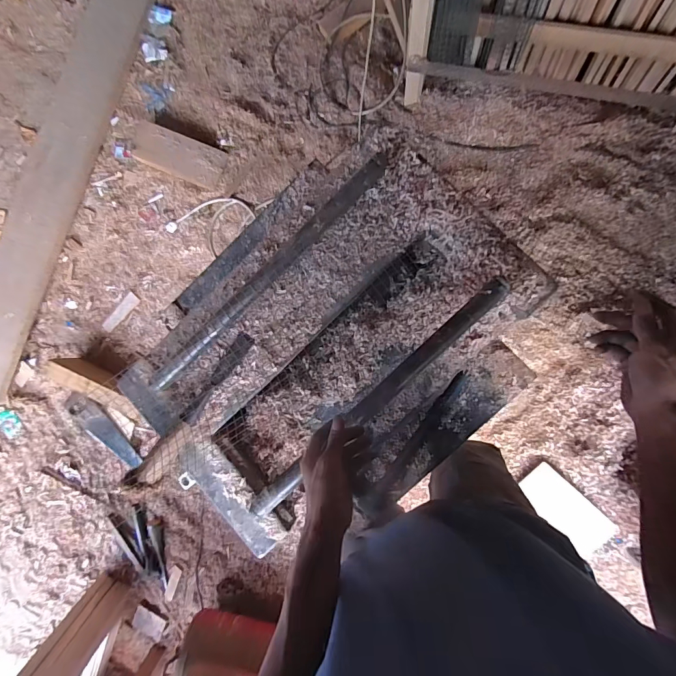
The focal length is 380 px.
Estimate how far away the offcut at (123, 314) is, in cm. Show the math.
Edge pixels: (136, 295), (103, 331)
Real span ≈ 19.9 cm
Span in pixels = sqrt((136 - 103)^2 + (331 - 295)^2) = 49 px
Depth = focal length * real span / span in pixels = 380 * 19.9 / 49 = 154.3 cm
